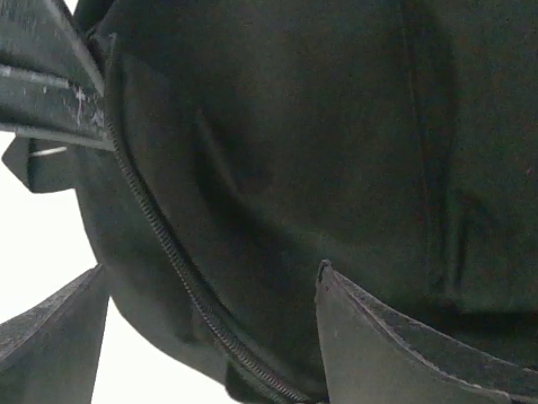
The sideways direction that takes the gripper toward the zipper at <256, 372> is right.
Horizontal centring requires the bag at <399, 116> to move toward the left.
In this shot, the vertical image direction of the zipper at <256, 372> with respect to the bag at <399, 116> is down.
